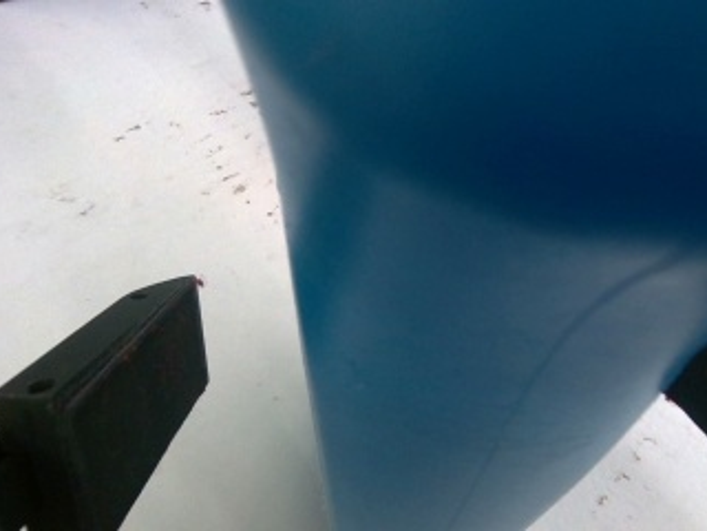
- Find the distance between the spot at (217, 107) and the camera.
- 276 mm
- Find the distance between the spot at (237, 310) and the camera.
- 195 mm
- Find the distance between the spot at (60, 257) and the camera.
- 211 mm
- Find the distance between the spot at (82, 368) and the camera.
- 65 mm
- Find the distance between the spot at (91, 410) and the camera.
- 63 mm
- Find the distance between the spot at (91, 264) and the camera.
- 209 mm
